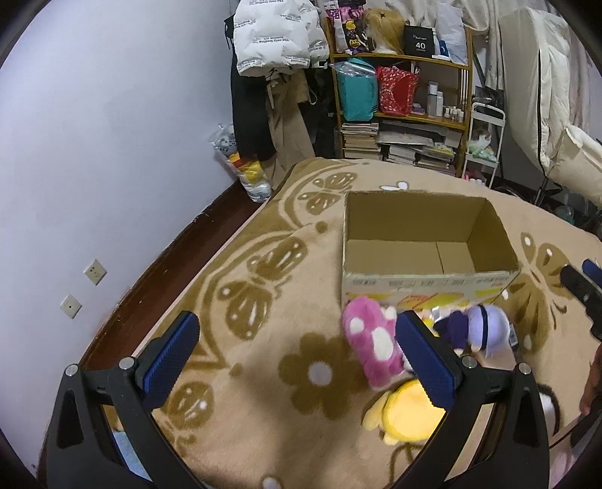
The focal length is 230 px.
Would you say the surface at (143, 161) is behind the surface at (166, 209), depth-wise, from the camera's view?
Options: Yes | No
No
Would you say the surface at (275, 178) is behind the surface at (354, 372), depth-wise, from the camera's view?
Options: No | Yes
Yes
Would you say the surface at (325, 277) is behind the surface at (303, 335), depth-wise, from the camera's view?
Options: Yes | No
Yes
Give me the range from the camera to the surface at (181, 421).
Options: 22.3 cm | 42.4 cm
22.3 cm
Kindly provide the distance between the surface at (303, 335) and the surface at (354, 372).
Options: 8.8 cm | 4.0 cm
8.8 cm
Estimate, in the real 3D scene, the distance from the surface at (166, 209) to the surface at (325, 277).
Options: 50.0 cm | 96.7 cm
96.7 cm
